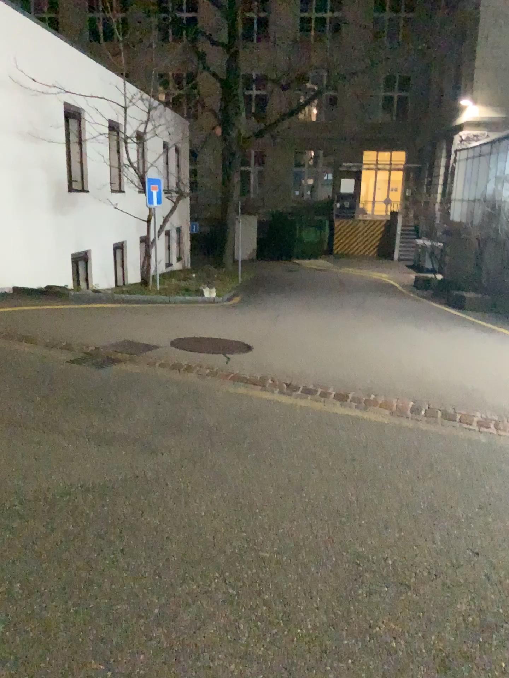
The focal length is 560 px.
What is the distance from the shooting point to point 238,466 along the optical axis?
3602mm

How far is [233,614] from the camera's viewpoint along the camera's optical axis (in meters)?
2.30

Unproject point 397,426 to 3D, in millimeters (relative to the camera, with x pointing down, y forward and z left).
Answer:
(744, 4422, -1130)

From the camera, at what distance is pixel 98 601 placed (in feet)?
7.59

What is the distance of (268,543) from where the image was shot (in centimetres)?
280

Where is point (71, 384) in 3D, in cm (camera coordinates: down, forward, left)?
(46, 490, 158)

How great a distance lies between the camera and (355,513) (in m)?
3.11

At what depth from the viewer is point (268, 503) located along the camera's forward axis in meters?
3.17

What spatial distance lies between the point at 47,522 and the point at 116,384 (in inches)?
87.0

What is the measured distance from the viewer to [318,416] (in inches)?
180

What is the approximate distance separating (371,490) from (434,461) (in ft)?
2.27

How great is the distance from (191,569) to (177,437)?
4.91 ft

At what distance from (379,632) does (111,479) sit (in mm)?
1733

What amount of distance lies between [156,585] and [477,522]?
178 cm

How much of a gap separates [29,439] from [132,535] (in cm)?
136

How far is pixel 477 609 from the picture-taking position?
244 cm

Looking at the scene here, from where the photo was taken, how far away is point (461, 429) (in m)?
4.41

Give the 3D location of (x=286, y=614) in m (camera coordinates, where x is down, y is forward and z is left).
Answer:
(1.17, 2.32, -0.14)
